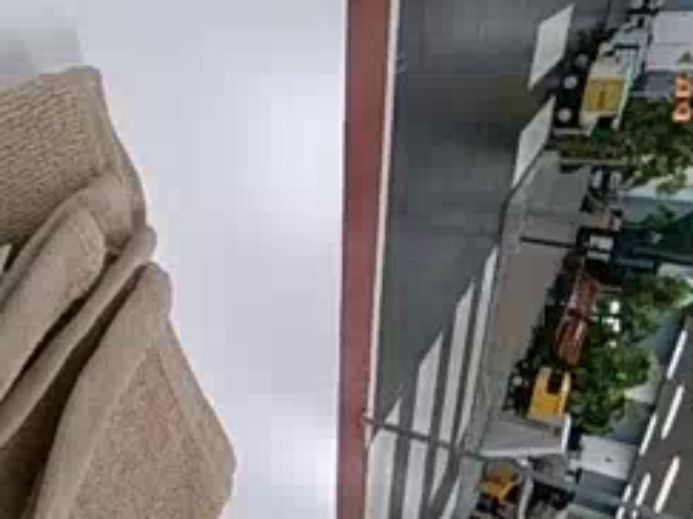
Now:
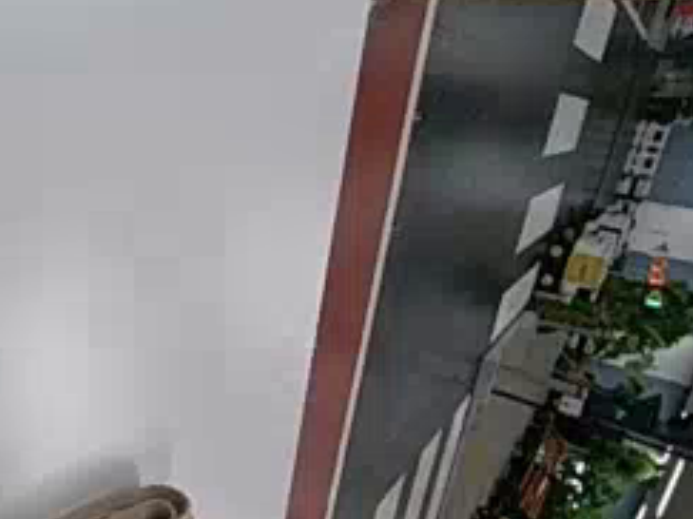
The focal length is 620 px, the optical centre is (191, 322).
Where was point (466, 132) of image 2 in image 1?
out of view
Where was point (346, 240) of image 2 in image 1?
[350, 91]
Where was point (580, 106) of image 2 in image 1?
out of view
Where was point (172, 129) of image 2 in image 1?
out of view
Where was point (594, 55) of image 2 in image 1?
out of view
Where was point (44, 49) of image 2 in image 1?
out of view
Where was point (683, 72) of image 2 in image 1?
out of view
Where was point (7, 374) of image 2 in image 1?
out of view
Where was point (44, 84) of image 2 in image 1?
out of view
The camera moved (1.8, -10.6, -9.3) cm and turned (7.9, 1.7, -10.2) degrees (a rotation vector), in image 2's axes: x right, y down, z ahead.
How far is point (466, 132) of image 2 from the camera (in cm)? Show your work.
Match in image 1: out of view, so can't triangulate
Estimated depth ≈ 362.7 cm
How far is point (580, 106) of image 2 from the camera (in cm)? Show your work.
Match in image 1: out of view, so can't triangulate
Estimated depth ≈ 651.3 cm
